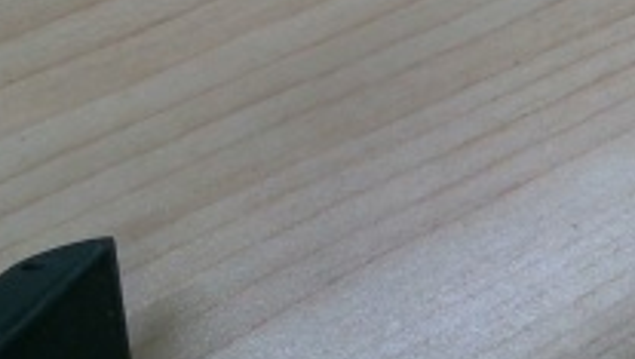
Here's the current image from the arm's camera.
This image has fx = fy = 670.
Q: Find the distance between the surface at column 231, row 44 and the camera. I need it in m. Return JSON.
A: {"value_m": 0.121}
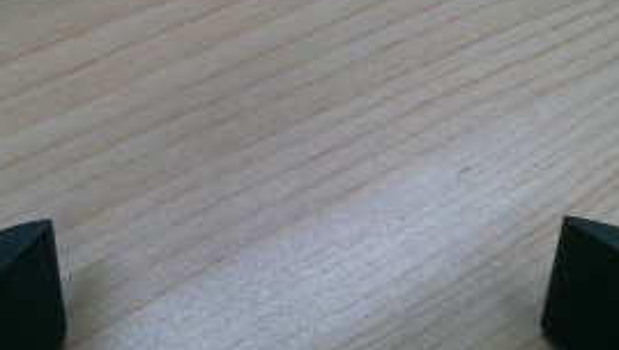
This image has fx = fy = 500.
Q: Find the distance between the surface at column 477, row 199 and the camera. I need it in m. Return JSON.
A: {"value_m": 0.106}
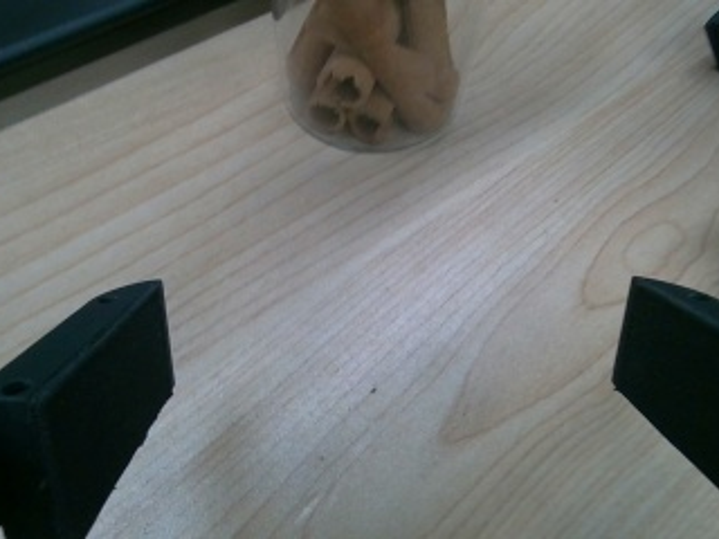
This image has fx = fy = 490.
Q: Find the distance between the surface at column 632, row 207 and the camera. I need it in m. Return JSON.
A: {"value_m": 0.144}
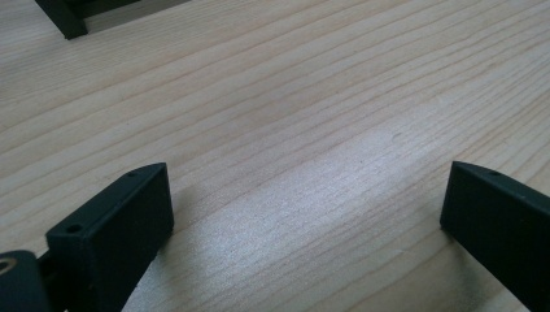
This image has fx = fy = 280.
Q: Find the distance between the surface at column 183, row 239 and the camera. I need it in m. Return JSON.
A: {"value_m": 0.087}
